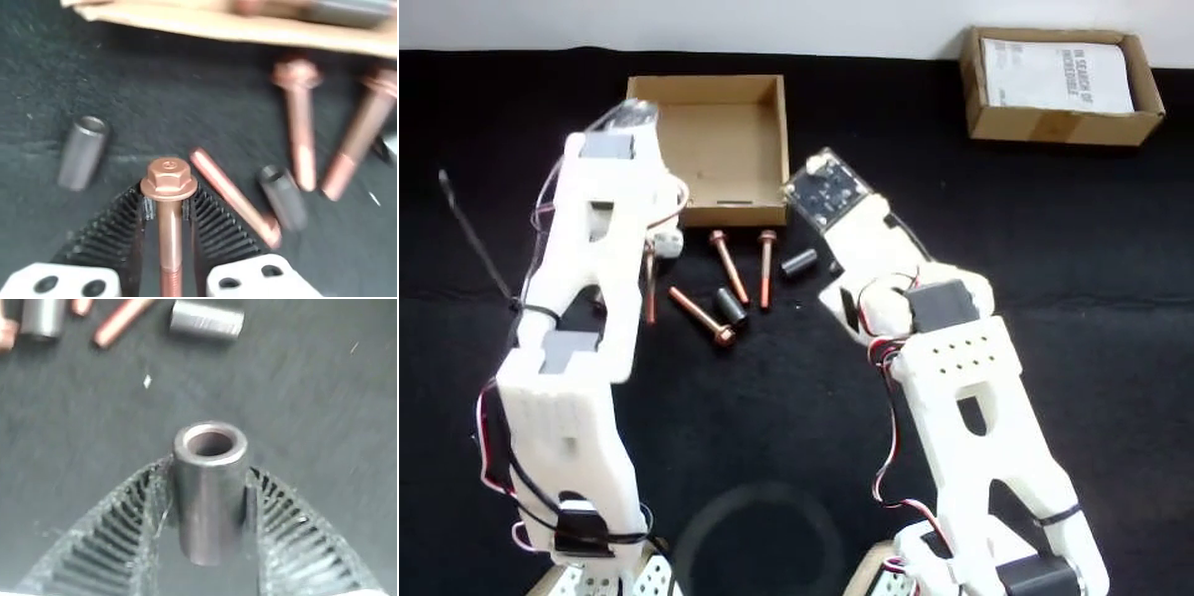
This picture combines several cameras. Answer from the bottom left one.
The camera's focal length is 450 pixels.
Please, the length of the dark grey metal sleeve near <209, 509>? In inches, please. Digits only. 1.6
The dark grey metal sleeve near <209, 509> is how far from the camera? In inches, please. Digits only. 4.6
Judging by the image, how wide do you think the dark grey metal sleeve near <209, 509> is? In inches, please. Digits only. 0.7
